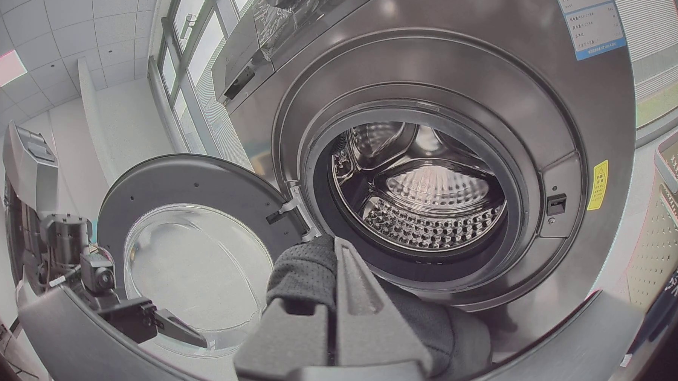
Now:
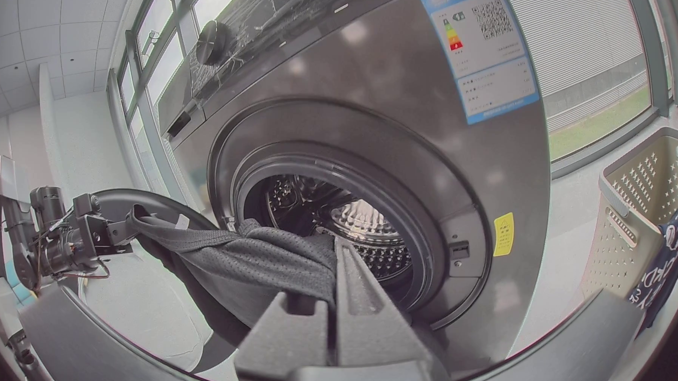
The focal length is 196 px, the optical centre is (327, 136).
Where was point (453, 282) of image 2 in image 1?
[539, 245]
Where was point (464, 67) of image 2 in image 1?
[569, 4]
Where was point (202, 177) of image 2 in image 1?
[264, 139]
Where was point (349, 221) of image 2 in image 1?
[405, 192]
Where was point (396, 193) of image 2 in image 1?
[505, 138]
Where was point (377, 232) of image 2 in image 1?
[439, 203]
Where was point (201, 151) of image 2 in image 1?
[265, 109]
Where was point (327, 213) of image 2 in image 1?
[383, 183]
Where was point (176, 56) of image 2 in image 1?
[216, 36]
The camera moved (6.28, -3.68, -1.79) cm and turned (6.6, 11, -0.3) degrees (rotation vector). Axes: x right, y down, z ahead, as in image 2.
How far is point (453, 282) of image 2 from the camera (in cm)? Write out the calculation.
Same point in image 1: (539, 245)
Lens distortion: too large to triangulate
Depth by eye ≈ 17.7 cm
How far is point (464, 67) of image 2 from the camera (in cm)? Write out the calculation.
Same point in image 1: (569, 4)
Lens distortion: too large to triangulate
Depth by eye ≈ 12.6 cm
